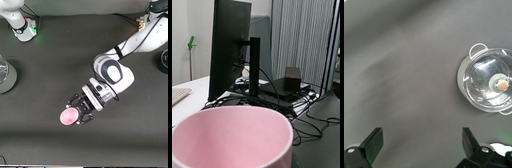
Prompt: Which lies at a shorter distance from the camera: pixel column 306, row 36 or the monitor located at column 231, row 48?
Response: Looks like the monitor located at column 231, row 48.

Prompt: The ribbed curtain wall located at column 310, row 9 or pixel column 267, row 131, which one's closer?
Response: Closer: pixel column 267, row 131

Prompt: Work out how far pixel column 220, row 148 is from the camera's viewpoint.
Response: I'd estimate 15 cm.

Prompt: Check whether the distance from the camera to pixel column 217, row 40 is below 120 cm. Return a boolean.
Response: true

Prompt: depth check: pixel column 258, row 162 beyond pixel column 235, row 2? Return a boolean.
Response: false

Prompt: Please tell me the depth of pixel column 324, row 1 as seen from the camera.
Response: Depth: 229 cm.

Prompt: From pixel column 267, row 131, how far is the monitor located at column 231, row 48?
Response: It comes to 72 cm.

